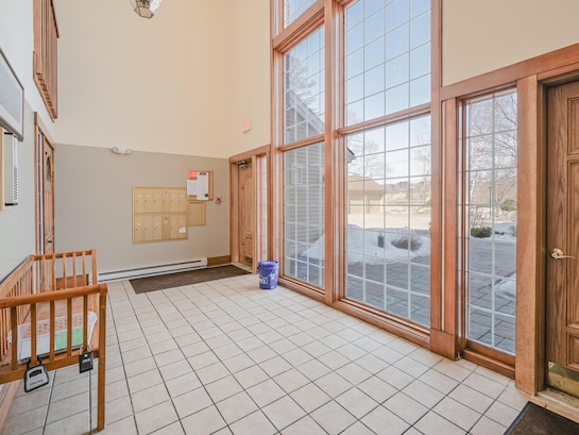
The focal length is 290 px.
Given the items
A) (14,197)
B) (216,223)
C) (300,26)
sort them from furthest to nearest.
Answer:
1. (216,223)
2. (300,26)
3. (14,197)

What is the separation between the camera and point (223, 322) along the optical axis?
302 cm

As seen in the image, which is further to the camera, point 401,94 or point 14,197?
point 401,94

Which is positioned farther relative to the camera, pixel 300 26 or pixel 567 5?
pixel 300 26

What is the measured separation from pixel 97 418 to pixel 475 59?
3.42m

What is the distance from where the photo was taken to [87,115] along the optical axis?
447 centimetres

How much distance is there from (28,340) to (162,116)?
4.23 meters

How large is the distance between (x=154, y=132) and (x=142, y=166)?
62 centimetres

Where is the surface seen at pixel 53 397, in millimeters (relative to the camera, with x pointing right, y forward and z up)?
(-1550, 1932, -1184)

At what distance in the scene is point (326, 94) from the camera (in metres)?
3.49

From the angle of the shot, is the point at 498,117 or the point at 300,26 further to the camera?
the point at 300,26

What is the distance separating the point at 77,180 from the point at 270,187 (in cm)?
290

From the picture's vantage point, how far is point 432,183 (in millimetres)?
2353

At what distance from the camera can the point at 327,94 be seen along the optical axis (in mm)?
3479

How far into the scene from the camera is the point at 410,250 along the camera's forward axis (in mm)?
2719

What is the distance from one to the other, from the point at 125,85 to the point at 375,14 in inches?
154

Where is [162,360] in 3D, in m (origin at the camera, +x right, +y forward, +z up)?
(-1.02, 2.34, -1.15)

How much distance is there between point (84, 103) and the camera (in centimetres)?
445

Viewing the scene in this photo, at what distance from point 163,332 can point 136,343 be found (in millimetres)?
253

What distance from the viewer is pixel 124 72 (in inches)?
186

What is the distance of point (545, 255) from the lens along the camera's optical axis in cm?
187

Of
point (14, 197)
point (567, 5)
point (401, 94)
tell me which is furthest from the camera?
point (401, 94)

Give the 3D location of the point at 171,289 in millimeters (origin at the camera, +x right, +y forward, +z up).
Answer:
(-1682, 4171, -1037)
